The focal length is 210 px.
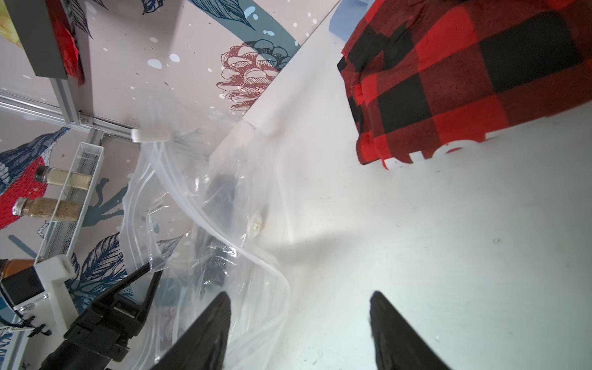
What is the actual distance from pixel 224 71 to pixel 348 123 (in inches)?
16.90

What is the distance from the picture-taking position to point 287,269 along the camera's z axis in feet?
1.057

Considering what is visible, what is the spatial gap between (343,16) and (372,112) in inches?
8.48

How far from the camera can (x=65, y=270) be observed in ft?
0.801

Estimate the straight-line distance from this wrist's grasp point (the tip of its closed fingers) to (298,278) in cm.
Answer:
21.7

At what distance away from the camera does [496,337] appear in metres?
0.140

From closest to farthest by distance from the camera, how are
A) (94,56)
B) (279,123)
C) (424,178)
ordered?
(424,178) → (279,123) → (94,56)

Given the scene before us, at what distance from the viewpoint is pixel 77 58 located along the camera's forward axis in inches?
13.10

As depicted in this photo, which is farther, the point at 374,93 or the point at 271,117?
the point at 271,117

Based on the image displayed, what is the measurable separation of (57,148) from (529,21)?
1.013 m

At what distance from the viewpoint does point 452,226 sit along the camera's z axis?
170 millimetres

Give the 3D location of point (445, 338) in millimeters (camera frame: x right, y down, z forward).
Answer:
(115, 112, 160)

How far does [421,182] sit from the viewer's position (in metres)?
0.196

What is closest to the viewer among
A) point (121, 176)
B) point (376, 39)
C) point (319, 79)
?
point (376, 39)

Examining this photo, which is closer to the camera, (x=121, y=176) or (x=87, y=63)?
(x=87, y=63)

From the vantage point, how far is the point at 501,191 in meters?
0.152

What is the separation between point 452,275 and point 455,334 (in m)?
0.039

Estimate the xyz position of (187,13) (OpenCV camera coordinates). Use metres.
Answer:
(-0.227, -0.331, 0.432)

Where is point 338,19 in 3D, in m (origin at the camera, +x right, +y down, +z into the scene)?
(0.069, -0.248, 0.336)

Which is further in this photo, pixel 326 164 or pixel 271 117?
pixel 271 117

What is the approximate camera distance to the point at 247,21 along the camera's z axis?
44.7 centimetres

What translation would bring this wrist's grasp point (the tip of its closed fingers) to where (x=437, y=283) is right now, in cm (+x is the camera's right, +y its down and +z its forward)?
(11.6, 2.6, 7.6)

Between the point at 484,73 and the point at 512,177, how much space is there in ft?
0.235

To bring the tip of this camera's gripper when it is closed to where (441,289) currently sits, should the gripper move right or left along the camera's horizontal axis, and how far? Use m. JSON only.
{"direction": "right", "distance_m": 0.117}

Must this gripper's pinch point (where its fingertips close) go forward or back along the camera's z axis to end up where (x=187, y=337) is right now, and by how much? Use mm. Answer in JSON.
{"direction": "back", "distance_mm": 26}

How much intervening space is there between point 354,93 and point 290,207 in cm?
18.7

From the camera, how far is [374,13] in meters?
0.228
